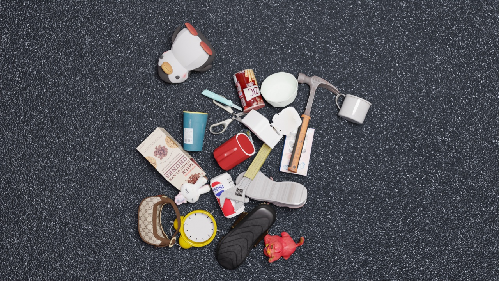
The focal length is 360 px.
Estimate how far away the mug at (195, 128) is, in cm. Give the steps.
Endpoints: (195, 112), (191, 151)
Physical size: about 12.5 cm
Size in the image = sqrt((195 - 191)^2 + (151 - 112)^2) = 39 px
Distance = focal length * physical size / size in the image = 360 * 12.5 / 39 = 115.4 cm
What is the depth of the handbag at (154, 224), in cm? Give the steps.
Endpoints: (160, 194), (159, 247)
Physical size: about 16.4 cm
Size in the image = sqrt((160 - 159)^2 + (247 - 194)^2) = 53 px
Distance = focal length * physical size / size in the image = 360 * 16.4 / 53 = 111.4 cm
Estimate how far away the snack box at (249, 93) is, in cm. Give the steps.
Endpoints: (243, 70), (255, 109)
Physical size: about 13.1 cm
Size in the image = sqrt((255 - 243)^2 + (109 - 70)^2) = 41 px
Distance = focal length * physical size / size in the image = 360 * 13.1 / 41 = 115.0 cm
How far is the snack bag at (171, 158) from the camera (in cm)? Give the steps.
Endpoints: (148, 136), (193, 183)
Physical size: about 20.9 cm
Size in the image = sqrt((193 - 148)^2 + (183 - 136)^2) = 65 px
Distance = focal length * physical size / size in the image = 360 * 20.9 / 65 = 115.8 cm
